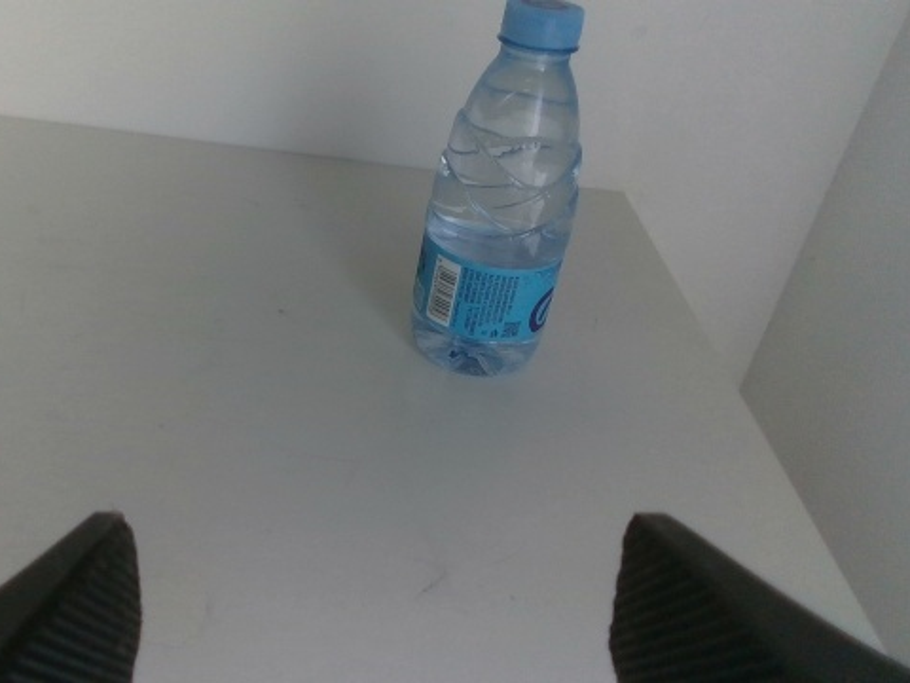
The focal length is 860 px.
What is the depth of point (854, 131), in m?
0.589
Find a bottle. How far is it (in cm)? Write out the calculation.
Location: (503, 196)
Edges: (438, 170), (577, 202)
Size in the image = √((577 − 438)² + (202 − 170)²) = 143 px
Physical size ≈ 6.2 cm
Distance from the camera = focal length × physical size ÷ size in the image = 860 × 6.2 ÷ 143 = 37.3 cm
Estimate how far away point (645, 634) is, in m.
0.108
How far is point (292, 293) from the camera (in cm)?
47.0
